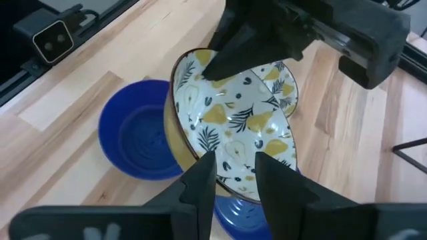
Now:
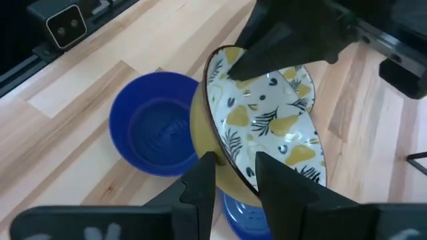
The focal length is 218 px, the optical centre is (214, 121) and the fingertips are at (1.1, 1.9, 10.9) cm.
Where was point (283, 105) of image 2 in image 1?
[258, 103]
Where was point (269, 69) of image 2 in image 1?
[241, 69]
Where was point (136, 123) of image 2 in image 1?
[125, 131]
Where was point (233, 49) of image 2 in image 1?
[204, 51]
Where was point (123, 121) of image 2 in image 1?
[112, 129]
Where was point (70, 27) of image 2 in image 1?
[56, 42]
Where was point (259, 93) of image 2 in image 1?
[235, 91]
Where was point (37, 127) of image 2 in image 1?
[29, 140]
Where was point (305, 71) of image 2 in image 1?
[288, 71]
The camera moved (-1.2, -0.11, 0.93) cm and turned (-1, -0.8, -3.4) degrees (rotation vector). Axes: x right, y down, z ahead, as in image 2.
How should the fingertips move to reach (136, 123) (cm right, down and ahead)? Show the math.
In image 1: (125, 131)
Lens distortion: small
With the camera's turn undone = (125, 131) rotated by (1, 0.8, 3.4) degrees = (128, 122)
Shift in x = 128 - 136 = -8 px, too small to triangulate
Depth by eye ≈ 25.7 cm
Right of the camera = (x - centre x) * depth / focal length = (136 - 214) * 25.7 / 218 = -9.2 cm
Down from the camera = (y - centre y) * depth / focal length = (123 - 121) * 25.7 / 218 = 0.2 cm
Offset = (right, down, depth) - fingertips = (-9.2, 0.2, 25.7) - (1.1, 1.9, 10.9) = (-10.3, -1.7, 14.8) cm
Would the fingertips close on that exact spot? no
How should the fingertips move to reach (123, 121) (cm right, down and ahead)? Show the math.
In image 1: (112, 129)
Lens distortion: small
With the camera's turn undone = (112, 129) rotated by (1, 0.8, 3.4) degrees = (116, 119)
Shift in x = 116 - 123 = -7 px, too small to triangulate
Depth by eye ≈ 23.8 cm
Right of the camera = (x - centre x) * depth / focal length = (123 - 214) * 23.8 / 218 = -9.9 cm
Down from the camera = (y - centre y) * depth / focal length = (121 - 121) * 23.8 / 218 = 0.0 cm
Offset = (right, down, depth) - fingertips = (-9.9, 0.0, 23.8) - (1.1, 1.9, 10.9) = (-11.0, -1.9, 12.9) cm
Would the fingertips close on that exact spot? no
